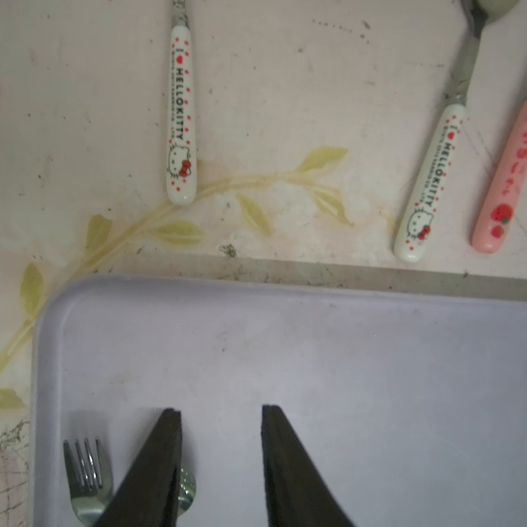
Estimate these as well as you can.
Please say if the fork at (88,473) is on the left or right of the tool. left
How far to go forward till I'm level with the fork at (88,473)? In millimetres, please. 35
